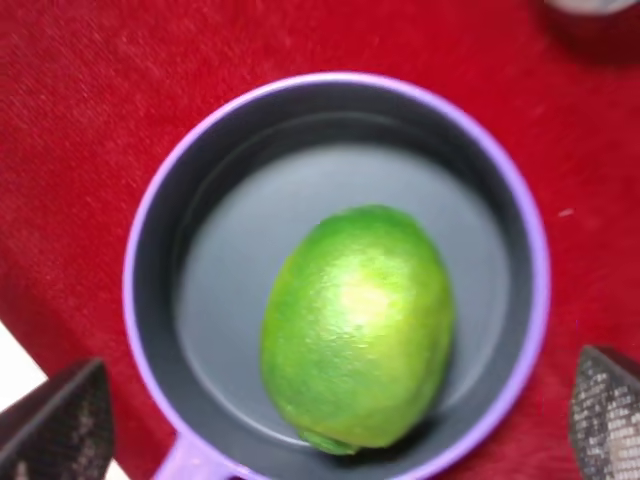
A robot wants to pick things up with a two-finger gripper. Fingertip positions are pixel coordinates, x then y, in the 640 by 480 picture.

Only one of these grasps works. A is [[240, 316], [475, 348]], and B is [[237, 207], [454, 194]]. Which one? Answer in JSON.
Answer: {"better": "A", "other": "slips"}

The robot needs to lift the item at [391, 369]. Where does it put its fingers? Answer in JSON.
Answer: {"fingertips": [[236, 316], [480, 337]]}

